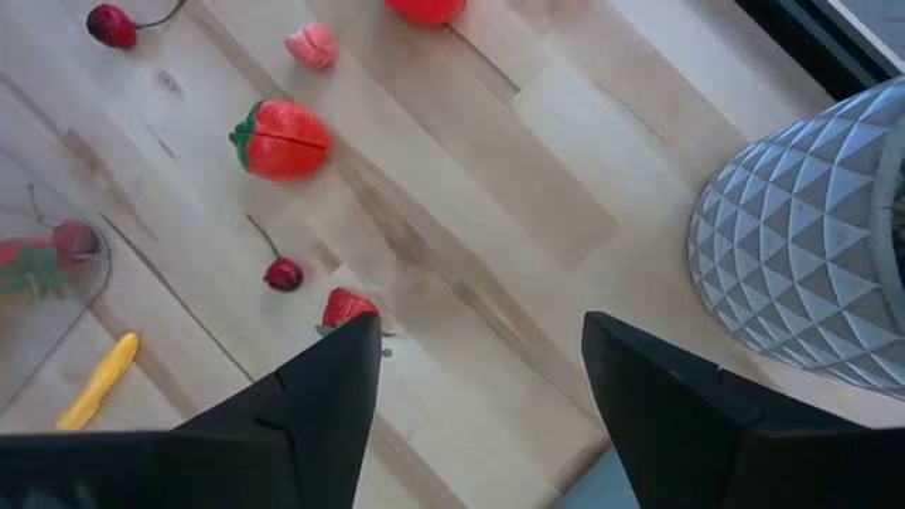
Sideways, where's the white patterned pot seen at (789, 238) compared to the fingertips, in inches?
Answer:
4.7 inches to the right
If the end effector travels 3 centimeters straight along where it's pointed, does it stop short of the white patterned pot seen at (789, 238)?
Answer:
Yep
